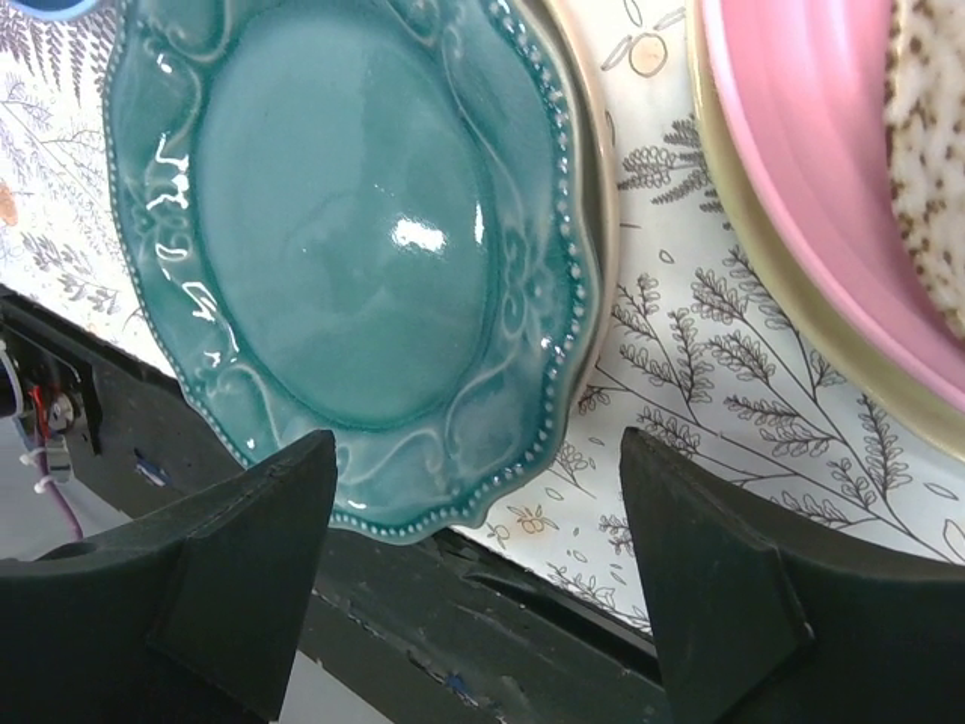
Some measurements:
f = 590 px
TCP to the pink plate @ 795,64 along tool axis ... 3cm
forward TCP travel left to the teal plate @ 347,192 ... 8cm
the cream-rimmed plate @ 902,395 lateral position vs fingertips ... 9cm right
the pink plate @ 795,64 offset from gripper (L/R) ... 6cm right
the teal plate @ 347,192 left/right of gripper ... Left
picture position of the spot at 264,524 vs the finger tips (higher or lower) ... Lower
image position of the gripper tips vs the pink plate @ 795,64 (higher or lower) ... Lower
